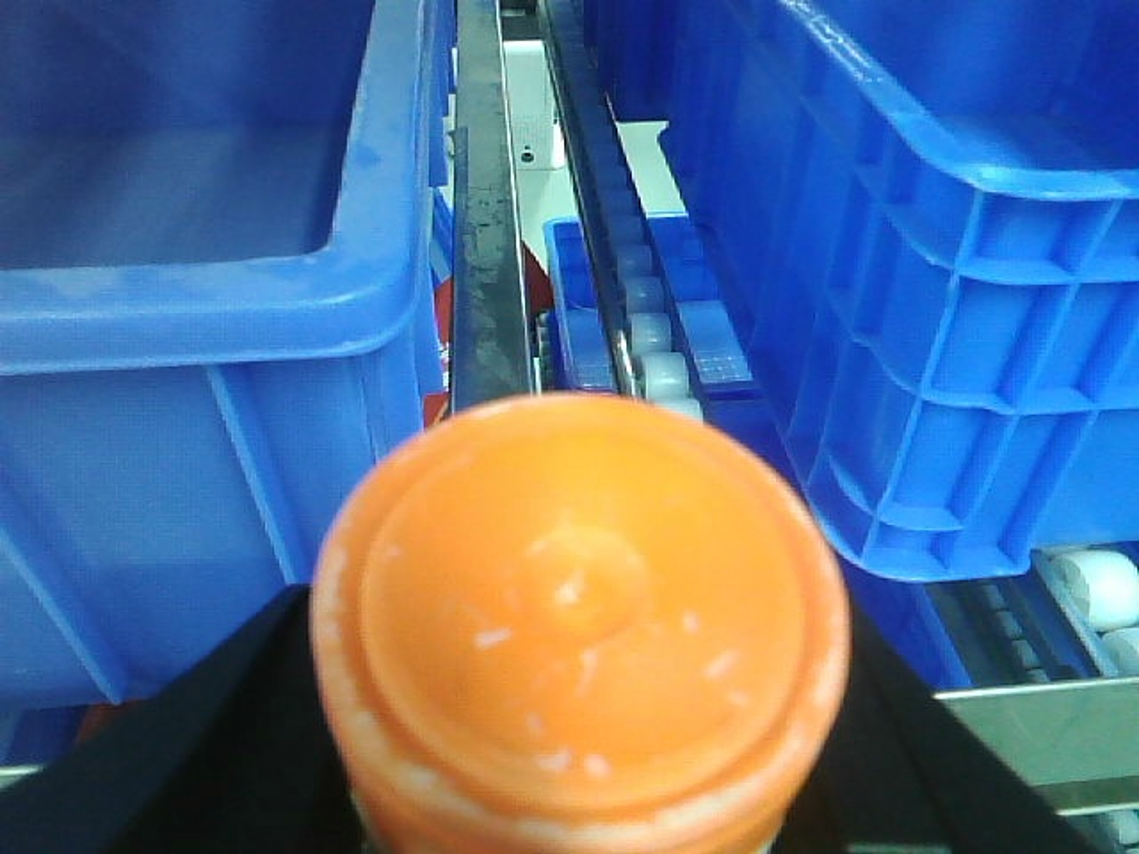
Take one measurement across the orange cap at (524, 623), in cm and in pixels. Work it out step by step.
Real span ~ 4.8 cm
Opposite edges: (312, 623), (848, 623)
Span in the image = 848 - 312 = 536 px
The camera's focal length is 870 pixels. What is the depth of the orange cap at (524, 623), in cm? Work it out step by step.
Depth = focal length * real span / span in the image = 870 * 4.8 / 536 = 7.8 cm
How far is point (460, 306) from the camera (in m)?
0.43
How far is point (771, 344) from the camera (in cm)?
39.5
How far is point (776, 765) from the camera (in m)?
0.07
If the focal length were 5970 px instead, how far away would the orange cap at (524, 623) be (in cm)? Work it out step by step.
Depth = focal length * real span / span in the image = 5970 * 4.8 / 536 = 53.5 cm
